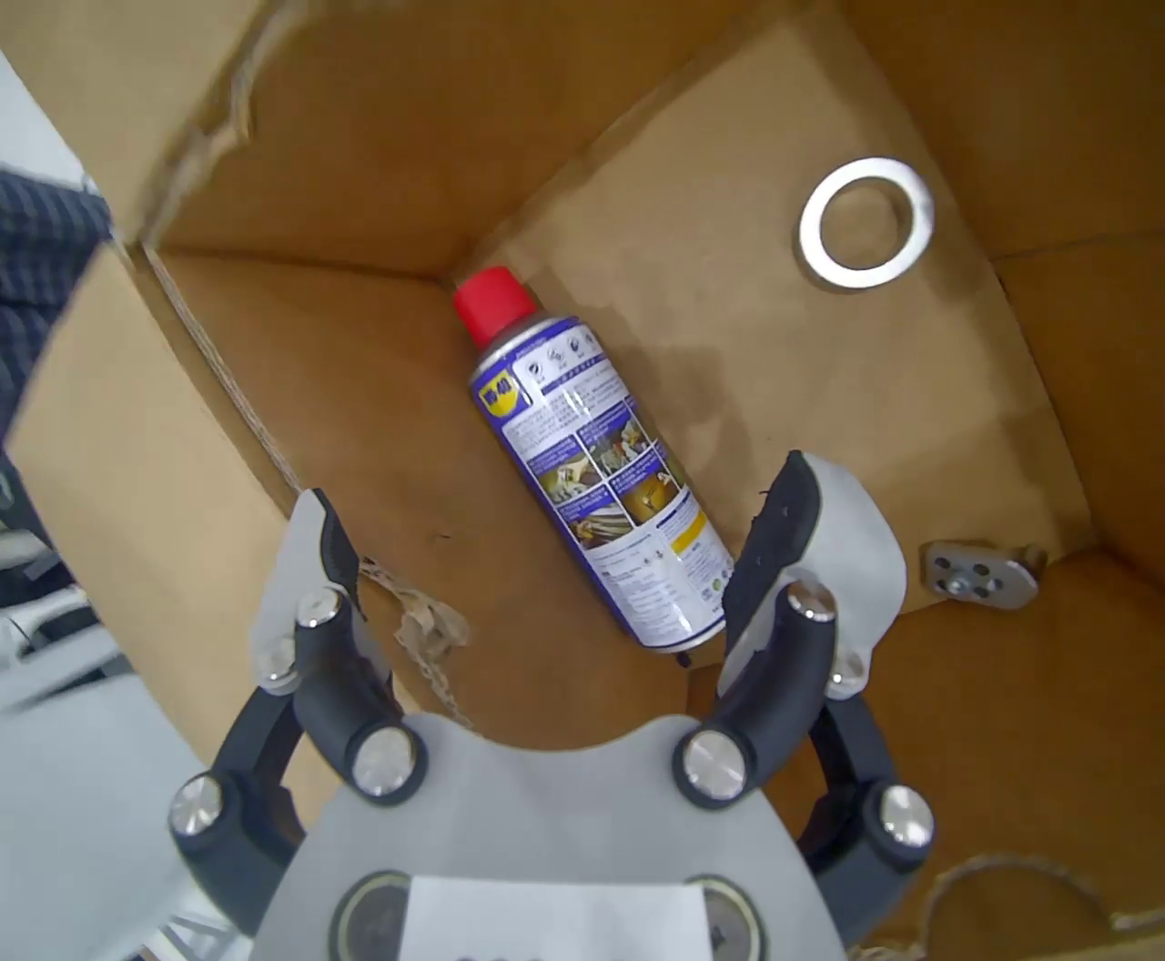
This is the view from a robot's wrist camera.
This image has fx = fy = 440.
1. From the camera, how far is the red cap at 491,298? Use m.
Around 0.195 metres
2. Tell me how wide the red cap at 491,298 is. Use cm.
Around 3.1 centimetres
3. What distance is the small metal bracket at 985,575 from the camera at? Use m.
Around 0.189 metres
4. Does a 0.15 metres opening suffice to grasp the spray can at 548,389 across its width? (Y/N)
Y
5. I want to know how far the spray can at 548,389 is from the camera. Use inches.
Around 7.2 inches
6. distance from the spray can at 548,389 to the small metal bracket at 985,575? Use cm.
Around 22.4 centimetres
